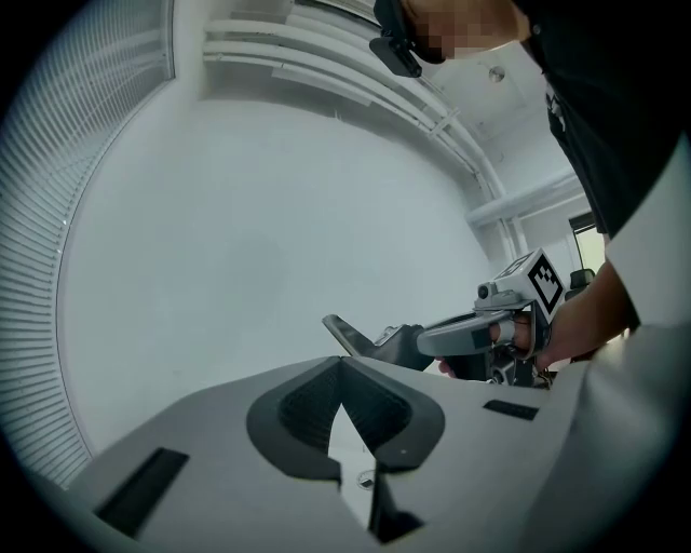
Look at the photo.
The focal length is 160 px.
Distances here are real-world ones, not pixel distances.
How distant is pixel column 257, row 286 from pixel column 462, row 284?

1667 millimeters

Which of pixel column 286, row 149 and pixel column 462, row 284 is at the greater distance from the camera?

pixel column 462, row 284

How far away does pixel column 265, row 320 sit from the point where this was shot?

616 millimeters

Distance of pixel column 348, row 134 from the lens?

1061 millimeters

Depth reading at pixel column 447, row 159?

1958 millimeters

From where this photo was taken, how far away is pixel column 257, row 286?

626 millimeters

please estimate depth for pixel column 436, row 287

1152 millimeters

